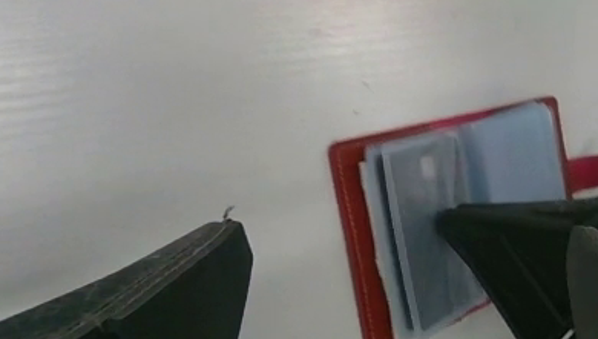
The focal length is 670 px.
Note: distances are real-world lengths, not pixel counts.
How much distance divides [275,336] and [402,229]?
0.077 meters

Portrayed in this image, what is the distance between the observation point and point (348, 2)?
31.1cm

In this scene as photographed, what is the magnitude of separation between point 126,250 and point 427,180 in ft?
0.468

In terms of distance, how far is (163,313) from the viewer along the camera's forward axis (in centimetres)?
10.9

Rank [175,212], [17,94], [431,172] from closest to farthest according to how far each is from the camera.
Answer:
[17,94], [175,212], [431,172]

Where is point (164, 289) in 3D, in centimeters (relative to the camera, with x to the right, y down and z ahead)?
(-2.0, 1.9, 11.0)

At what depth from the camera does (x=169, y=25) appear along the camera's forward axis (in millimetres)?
271

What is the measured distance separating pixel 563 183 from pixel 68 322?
13.22 inches

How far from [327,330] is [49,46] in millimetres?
161

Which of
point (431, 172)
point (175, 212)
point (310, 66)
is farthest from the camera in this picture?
point (431, 172)

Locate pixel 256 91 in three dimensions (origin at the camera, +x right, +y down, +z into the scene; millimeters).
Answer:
(-16, -33, 288)

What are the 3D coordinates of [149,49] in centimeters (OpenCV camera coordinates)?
(-5.5, -4.6, 26.8)

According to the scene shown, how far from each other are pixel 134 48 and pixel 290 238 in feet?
0.327

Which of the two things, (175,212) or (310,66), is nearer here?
(175,212)

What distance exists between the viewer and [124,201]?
0.263 meters

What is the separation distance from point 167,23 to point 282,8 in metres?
0.051

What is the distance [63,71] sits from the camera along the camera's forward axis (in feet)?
0.831

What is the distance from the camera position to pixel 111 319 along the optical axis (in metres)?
0.095

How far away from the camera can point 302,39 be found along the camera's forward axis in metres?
0.299

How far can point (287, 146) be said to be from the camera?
0.295 m

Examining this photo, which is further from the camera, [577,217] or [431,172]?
[431,172]

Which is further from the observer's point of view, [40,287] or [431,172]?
[431,172]

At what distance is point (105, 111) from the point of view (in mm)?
260
